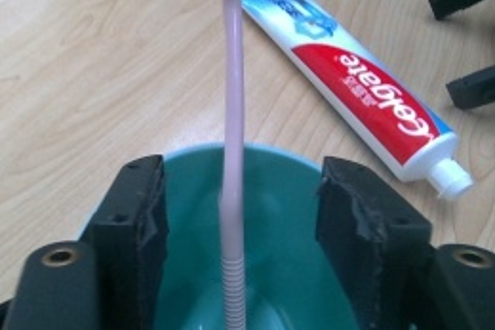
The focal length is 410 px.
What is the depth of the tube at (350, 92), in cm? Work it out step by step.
Real size: about 3.5 cm
Edge pixels: (335, 108), (378, 65)
Size in pixels = sqrt((378 - 335)^2 + (108 - 65)^2) = 61 px
Depth = focal length * real size / size in pixels = 410 * 3.5 / 61 = 23.5 cm
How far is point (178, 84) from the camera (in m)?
0.270
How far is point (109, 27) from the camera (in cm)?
29.1
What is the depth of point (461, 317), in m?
0.061
